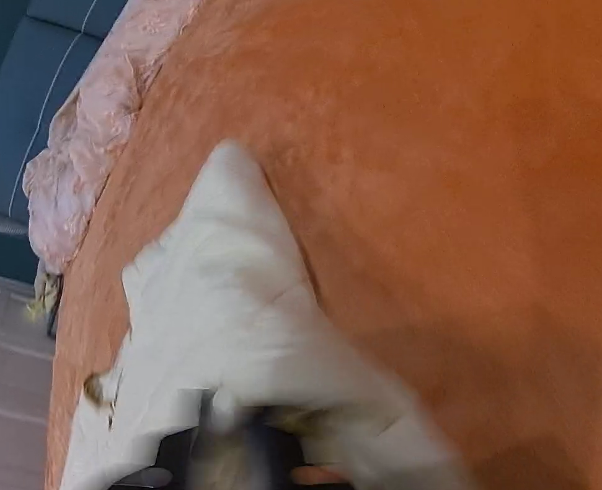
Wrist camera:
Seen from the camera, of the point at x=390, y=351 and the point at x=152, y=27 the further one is the point at x=152, y=27.
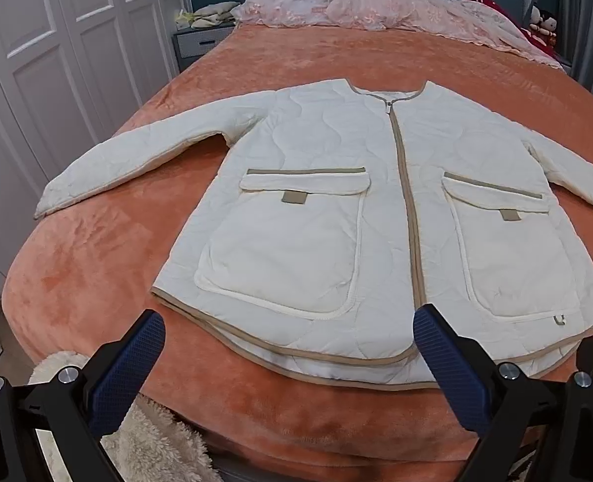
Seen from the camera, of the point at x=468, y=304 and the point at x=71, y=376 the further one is the point at x=468, y=304.
